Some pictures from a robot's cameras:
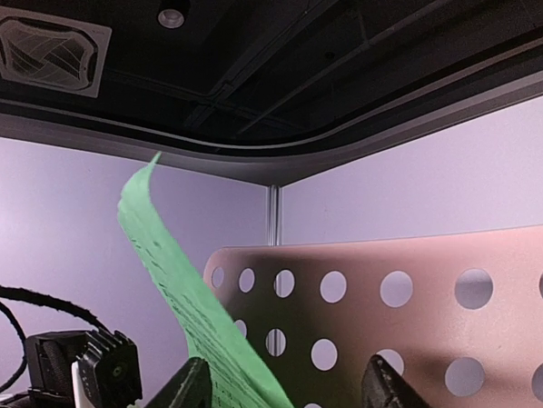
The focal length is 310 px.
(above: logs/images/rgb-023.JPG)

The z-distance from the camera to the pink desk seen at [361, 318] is 18 cm.
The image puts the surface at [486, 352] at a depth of 11 cm.
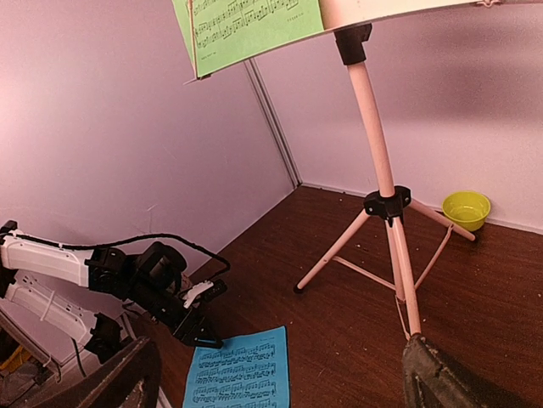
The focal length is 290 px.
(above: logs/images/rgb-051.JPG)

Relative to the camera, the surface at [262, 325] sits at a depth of 55 cm.
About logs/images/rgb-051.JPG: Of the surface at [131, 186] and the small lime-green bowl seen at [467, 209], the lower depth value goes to the small lime-green bowl seen at [467, 209].
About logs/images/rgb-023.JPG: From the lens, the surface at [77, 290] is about 55 cm away.
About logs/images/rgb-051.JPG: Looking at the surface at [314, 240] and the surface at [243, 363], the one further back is the surface at [314, 240].
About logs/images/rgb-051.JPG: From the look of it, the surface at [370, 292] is 52 cm from the camera.
